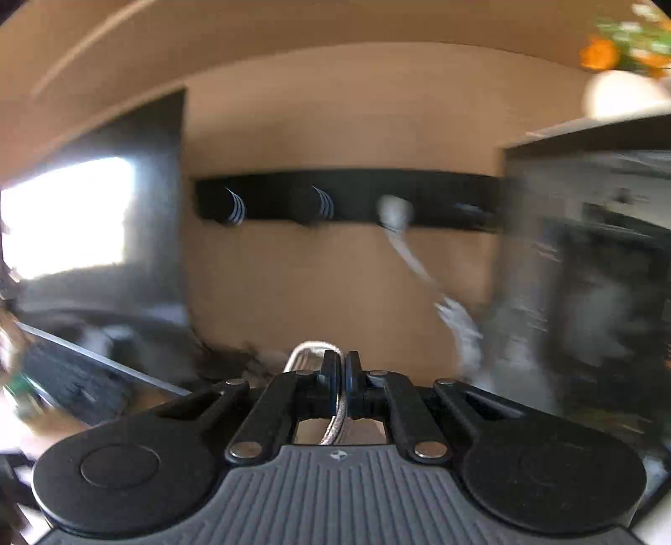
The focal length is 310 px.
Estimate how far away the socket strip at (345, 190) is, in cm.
43.4
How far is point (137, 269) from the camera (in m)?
0.34
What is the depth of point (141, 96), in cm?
43.5
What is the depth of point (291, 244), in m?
0.48
